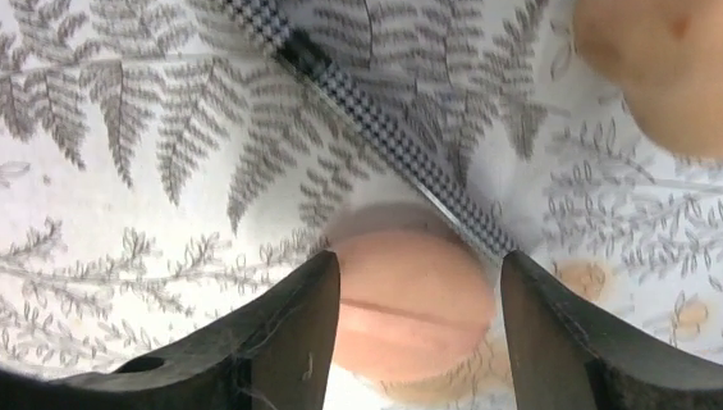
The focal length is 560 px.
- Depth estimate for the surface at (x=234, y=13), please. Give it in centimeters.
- Roughly 13.0 centimeters from the viewpoint.
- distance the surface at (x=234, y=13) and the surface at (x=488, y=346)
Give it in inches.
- Around 5.1 inches.
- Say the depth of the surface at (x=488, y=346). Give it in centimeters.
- The surface at (x=488, y=346) sits about 18.7 centimeters away.
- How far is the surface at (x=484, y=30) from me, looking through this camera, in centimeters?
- Estimated at 12.8 centimeters.
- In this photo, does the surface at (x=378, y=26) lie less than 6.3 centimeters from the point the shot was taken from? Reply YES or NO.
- NO
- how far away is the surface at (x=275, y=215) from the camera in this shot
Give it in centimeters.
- Roughly 16.2 centimeters.
